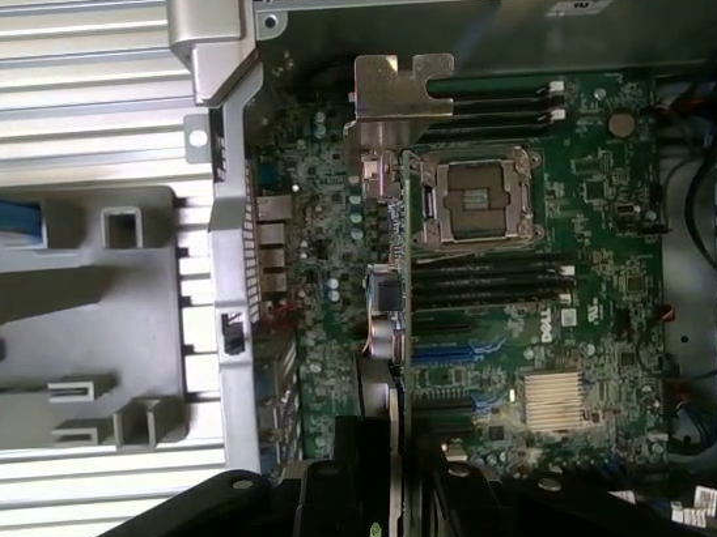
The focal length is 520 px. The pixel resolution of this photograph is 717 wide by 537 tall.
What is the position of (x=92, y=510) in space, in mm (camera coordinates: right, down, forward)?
(-222, 202, 419)

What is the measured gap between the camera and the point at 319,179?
15.33 inches

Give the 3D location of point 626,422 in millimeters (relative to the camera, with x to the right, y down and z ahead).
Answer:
(210, 121, 405)

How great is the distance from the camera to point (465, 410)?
0.398m

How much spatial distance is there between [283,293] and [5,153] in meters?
0.253

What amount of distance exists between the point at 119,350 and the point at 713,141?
0.480m

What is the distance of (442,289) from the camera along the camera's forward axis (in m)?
0.392

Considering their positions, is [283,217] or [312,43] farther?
[283,217]

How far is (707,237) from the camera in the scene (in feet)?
1.342

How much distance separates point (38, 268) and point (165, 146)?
139mm

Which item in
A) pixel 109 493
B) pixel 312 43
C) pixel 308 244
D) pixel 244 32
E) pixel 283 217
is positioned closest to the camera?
pixel 244 32

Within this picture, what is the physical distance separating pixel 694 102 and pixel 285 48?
1.009ft

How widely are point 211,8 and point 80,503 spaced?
39.9cm

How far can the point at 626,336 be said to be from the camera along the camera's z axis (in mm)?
403

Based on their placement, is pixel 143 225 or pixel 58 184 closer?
pixel 143 225

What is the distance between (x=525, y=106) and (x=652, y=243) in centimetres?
14.5

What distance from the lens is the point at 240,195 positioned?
256 mm

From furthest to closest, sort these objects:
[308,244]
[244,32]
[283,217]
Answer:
[308,244]
[283,217]
[244,32]

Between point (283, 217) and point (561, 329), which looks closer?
point (283, 217)

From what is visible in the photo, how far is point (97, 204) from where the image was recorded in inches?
15.78

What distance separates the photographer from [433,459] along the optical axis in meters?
0.128

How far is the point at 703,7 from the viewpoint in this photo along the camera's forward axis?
0.910 feet

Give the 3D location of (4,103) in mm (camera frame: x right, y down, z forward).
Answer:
(-281, -131, 401)
